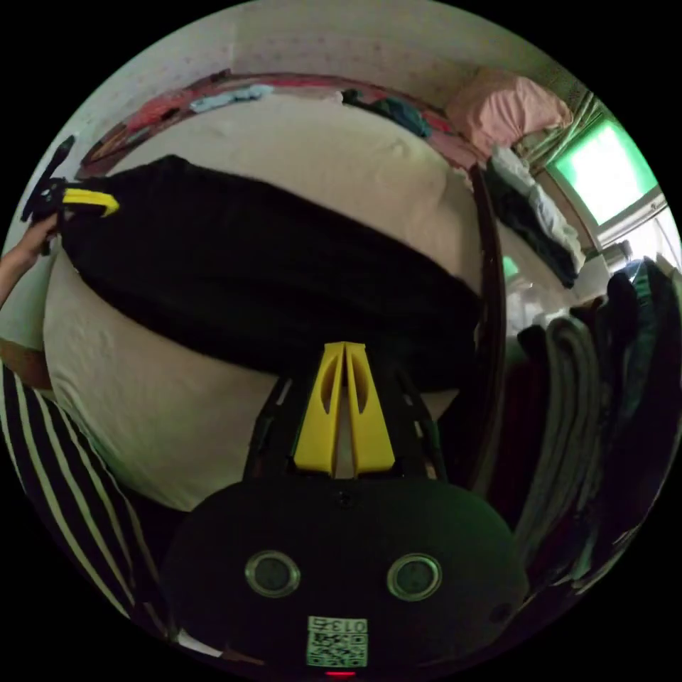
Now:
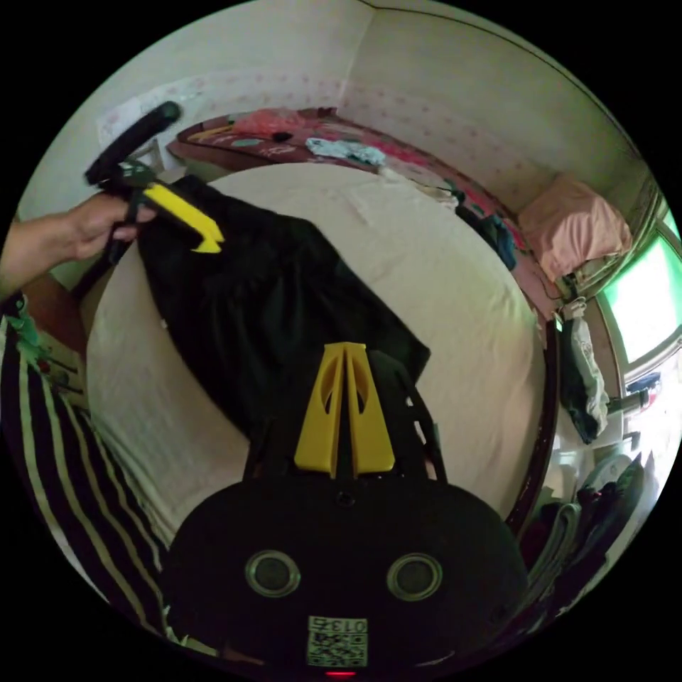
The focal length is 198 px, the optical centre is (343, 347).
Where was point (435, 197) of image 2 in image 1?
[316, 98]
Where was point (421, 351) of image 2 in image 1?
[264, 190]
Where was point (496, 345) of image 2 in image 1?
[380, 174]
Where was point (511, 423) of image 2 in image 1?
[424, 240]
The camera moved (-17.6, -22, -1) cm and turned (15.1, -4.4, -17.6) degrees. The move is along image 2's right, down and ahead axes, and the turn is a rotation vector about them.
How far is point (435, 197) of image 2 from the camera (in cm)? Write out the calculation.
Match in image 1: (316, 98)
Lens distortion: too large to triangulate
Depth by eye ≈ 68.9 cm
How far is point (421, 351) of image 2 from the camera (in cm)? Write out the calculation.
Match in image 1: (264, 190)
Lens distortion: too large to triangulate
Depth by eye ≈ 34.0 cm
